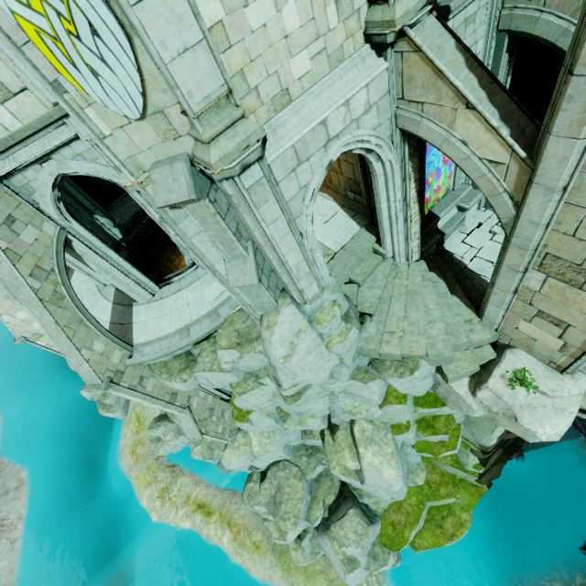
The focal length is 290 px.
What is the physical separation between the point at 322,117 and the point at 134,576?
3407cm

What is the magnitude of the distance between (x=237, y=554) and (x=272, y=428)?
10.4 m

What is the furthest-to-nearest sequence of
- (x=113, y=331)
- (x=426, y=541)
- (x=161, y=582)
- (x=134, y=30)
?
(x=161, y=582)
(x=426, y=541)
(x=113, y=331)
(x=134, y=30)

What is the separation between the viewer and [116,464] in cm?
2662

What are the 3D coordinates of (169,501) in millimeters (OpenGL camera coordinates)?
(-9549, -16152, -22719)

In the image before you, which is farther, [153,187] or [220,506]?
[220,506]

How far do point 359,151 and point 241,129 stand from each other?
139 inches

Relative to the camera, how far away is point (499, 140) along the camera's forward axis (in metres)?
5.41

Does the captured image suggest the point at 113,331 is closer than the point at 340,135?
No

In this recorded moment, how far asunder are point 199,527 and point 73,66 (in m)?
26.7

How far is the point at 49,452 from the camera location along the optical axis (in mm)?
30766

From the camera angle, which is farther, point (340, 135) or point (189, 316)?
point (189, 316)

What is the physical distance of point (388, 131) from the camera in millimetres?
6914

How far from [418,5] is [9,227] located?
11527 millimetres

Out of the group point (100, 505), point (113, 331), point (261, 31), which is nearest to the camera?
point (261, 31)

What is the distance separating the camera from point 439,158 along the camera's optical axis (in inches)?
464

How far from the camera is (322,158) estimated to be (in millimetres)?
6133

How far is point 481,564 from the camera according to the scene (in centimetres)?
1616

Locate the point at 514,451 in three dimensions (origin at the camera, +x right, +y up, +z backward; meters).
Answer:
(11.61, -8.34, -15.38)

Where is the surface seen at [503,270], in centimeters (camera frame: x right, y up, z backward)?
(531, 57, -741)

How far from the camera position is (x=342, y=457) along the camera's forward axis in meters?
14.4

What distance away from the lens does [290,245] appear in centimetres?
665

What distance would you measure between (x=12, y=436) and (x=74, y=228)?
38018mm
